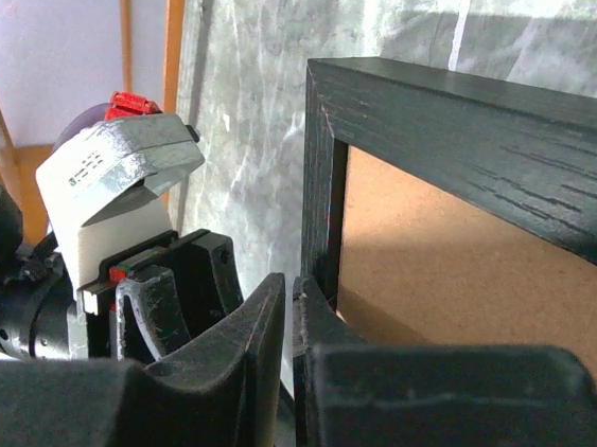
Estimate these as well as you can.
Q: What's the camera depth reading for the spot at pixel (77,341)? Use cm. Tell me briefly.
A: Its depth is about 18.8 centimetres.
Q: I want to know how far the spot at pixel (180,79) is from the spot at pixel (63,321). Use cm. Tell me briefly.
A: Around 22.1 centimetres.
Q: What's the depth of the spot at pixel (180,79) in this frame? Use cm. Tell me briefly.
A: Looks like 36.4 centimetres.
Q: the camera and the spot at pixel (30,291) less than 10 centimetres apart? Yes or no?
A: No
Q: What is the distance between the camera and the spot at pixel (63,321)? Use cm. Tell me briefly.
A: Approximately 21.0 centimetres.
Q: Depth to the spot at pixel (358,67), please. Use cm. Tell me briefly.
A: That's 11.6 centimetres.
